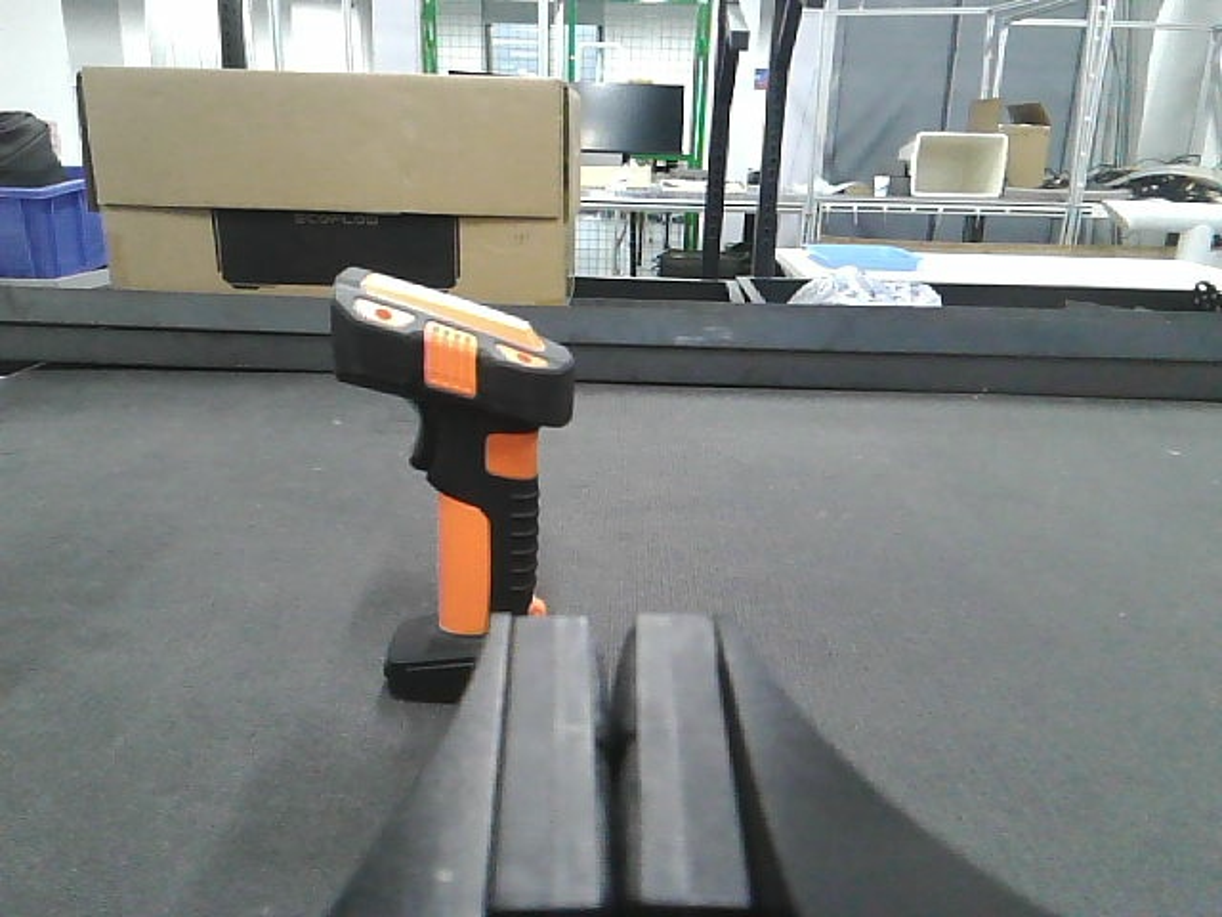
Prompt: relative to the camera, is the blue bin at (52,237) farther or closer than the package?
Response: Farther.

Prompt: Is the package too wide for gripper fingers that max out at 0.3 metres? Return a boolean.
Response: False

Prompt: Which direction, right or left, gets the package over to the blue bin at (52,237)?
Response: Left.

